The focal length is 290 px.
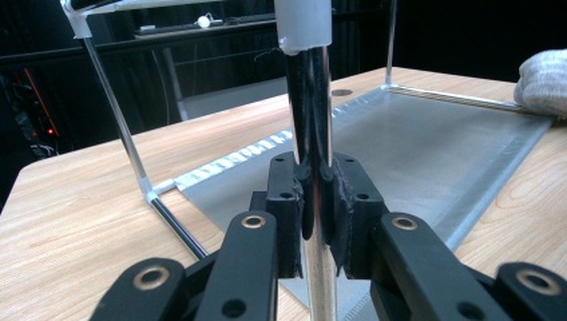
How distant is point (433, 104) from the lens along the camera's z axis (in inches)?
19.40

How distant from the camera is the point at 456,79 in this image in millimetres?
608

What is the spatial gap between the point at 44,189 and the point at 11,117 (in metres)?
1.100

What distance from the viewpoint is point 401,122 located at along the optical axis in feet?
1.443

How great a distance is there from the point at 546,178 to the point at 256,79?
5.882 feet

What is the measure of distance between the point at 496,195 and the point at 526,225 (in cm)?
4.0

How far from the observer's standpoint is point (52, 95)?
1.526 m

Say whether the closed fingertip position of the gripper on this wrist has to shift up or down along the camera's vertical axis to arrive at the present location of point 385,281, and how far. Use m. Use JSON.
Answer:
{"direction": "down", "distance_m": 0.022}

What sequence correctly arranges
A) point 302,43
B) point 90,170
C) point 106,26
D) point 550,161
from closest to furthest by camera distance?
1. point 302,43
2. point 550,161
3. point 90,170
4. point 106,26

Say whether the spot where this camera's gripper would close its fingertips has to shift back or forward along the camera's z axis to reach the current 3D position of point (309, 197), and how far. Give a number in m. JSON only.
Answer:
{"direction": "back", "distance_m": 0.024}

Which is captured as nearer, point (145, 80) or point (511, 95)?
point (511, 95)

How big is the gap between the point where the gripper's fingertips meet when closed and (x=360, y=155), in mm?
261

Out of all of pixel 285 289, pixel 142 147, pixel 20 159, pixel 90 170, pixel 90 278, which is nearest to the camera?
pixel 285 289

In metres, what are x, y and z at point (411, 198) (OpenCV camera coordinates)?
(0.122, 0.036, 0.277)

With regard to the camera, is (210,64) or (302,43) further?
(210,64)

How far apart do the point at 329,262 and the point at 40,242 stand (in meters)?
0.306

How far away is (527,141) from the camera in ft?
1.163

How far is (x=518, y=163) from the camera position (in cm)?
31.2

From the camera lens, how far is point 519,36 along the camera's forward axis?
94.8 centimetres

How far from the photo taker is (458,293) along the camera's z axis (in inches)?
1.99

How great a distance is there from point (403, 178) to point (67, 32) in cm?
181.3

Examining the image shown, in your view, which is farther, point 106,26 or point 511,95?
point 106,26

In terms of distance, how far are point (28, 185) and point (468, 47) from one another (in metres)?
1.408

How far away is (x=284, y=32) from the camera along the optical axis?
78 millimetres

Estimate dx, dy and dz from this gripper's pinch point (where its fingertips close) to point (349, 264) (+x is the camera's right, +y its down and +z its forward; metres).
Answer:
(0.009, 0.021, -0.033)

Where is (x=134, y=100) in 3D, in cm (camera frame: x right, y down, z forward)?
(-77.7, -31.4, 150.1)

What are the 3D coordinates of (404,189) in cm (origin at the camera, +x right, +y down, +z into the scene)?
(12.1, 2.8, 29.1)
